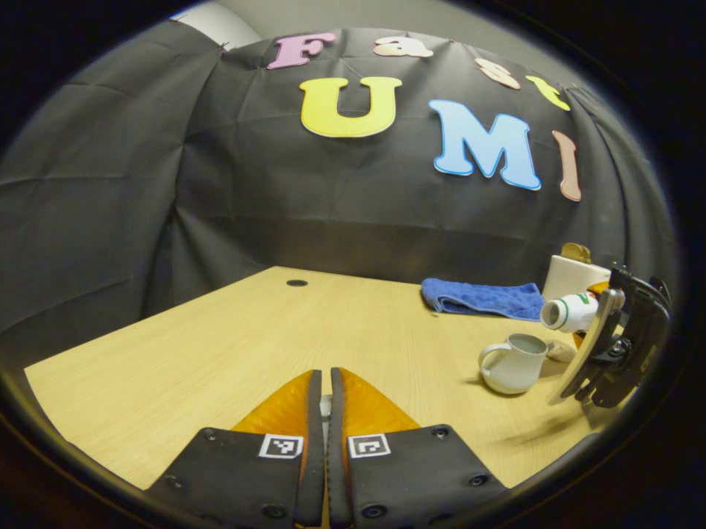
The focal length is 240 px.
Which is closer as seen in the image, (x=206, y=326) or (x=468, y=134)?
(x=206, y=326)

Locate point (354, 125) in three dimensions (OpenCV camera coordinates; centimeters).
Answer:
(2.3, -50.4, 62.3)

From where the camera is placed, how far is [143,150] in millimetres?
462

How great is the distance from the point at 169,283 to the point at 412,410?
0.939 m

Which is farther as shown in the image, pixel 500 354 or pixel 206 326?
pixel 206 326

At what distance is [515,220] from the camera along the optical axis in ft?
1.983

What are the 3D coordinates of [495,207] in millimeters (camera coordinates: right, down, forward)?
(452, -199, 613)

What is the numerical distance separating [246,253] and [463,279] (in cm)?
73.6

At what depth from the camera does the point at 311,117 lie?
62.7 centimetres

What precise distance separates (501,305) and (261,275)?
679mm

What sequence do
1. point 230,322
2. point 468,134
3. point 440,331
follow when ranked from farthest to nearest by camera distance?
point 468,134, point 440,331, point 230,322

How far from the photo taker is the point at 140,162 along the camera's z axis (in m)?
0.470

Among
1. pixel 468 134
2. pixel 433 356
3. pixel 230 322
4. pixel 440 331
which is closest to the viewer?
pixel 433 356

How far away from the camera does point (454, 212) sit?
0.642 meters

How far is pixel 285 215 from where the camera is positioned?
2.334 ft

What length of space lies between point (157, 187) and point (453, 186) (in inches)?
39.77

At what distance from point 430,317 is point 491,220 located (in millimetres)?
416

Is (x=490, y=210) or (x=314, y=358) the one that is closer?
(x=314, y=358)

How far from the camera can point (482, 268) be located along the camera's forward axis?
0.652 m

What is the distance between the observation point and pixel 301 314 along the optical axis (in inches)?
17.12

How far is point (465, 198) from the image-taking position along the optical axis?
0.628 metres

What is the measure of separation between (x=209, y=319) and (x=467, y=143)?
879mm

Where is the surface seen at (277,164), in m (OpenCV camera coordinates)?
(-0.234, -0.374, 0.665)
